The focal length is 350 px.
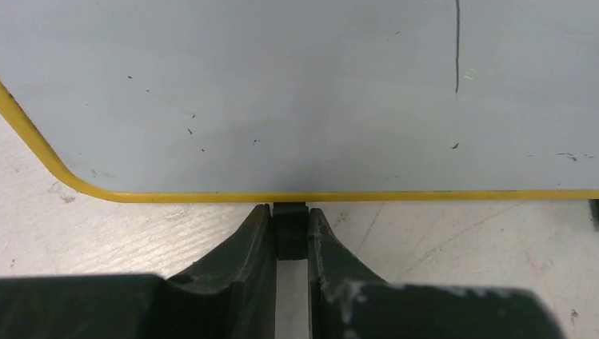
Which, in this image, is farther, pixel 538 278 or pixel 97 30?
pixel 538 278

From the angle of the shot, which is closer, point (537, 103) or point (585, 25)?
point (585, 25)

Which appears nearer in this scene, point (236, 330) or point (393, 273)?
point (236, 330)

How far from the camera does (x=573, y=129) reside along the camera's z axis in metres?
0.117

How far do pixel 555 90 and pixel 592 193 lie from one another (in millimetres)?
78

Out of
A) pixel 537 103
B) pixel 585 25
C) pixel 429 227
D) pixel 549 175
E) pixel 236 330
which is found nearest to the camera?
pixel 236 330

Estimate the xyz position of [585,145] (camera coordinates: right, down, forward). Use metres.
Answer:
(0.106, -0.009, 0.125)

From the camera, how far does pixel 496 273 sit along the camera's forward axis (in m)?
0.160

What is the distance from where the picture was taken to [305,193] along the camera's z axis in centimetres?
13.1

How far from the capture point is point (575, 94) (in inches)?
4.10

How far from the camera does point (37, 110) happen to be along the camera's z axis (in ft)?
0.293

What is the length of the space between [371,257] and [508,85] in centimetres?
9.0

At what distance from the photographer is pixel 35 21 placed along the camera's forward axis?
0.070 metres

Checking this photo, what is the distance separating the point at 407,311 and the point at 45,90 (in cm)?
9.5

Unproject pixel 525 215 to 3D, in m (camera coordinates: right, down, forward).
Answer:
(0.111, 0.023, 0.167)

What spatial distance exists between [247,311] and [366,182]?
72 mm

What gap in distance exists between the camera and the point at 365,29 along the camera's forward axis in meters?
0.079

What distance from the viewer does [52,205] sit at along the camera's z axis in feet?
0.469

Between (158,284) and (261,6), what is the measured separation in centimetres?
5.9

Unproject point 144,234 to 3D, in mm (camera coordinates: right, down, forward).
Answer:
(-65, 27, 145)

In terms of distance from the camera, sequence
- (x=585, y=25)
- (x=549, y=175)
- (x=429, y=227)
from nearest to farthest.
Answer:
(x=585, y=25) → (x=549, y=175) → (x=429, y=227)

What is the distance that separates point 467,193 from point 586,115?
48 mm

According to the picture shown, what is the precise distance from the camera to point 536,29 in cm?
8.4
